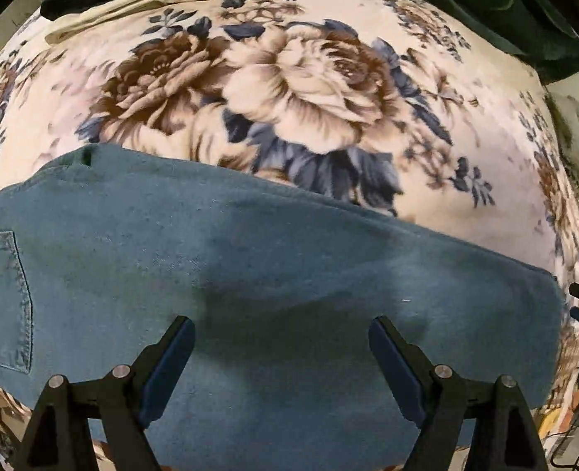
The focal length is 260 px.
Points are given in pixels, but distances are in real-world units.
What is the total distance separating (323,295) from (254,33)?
26.4 cm

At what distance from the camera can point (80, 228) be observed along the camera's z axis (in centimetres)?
14.4

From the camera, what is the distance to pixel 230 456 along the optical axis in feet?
0.38

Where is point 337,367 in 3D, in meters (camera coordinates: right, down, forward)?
(0.030, 0.082, 0.140)

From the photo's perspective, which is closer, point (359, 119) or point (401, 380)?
point (401, 380)

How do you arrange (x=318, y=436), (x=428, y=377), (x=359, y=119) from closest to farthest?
(x=428, y=377)
(x=318, y=436)
(x=359, y=119)

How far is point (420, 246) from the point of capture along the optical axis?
17.0cm

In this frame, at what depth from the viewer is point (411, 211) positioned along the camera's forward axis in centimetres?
18.1

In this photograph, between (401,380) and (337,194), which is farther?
(337,194)

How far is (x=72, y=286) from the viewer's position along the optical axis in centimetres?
13.2

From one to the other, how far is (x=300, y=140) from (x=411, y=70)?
18.2cm

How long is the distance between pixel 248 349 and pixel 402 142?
0.20 metres

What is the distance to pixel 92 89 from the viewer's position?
0.17m

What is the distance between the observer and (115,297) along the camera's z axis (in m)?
0.14

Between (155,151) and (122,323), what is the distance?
12.5 centimetres

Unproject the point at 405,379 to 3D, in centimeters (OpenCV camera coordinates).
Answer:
(4.1, 5.0, 7.2)

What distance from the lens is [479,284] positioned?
0.17 meters
